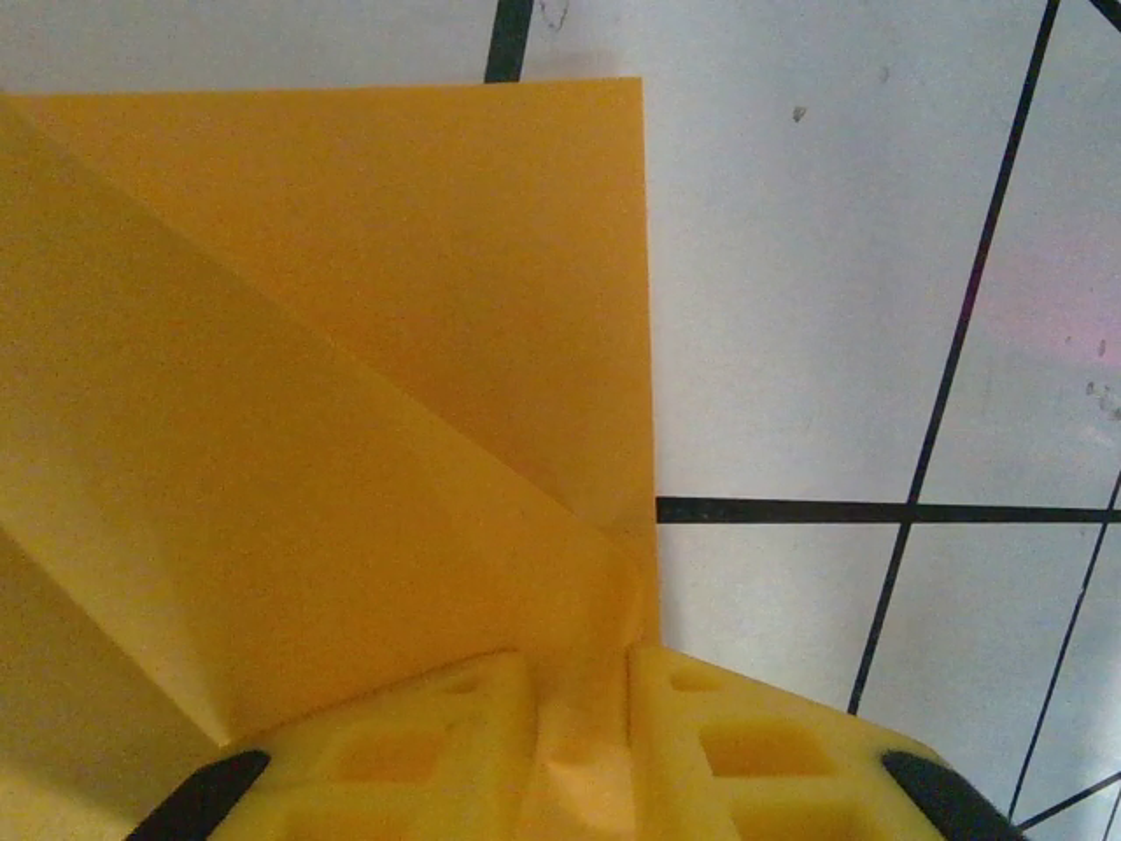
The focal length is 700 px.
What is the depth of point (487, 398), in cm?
7.7
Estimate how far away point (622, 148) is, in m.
0.08
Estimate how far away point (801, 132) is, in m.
0.10
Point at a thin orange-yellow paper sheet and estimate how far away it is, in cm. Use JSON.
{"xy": [324, 349], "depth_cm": 6.8}
